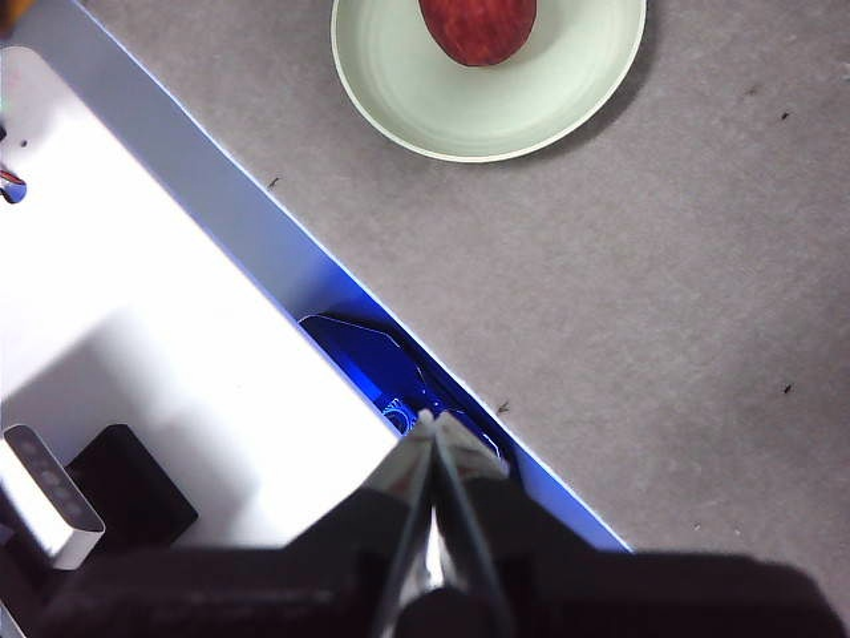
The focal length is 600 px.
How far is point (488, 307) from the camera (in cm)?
38.3
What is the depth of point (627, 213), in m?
0.38
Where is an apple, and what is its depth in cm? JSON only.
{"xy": [480, 32], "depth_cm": 35.3}
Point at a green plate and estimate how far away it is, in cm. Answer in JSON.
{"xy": [453, 112], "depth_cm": 40.5}
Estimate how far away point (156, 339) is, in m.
0.41
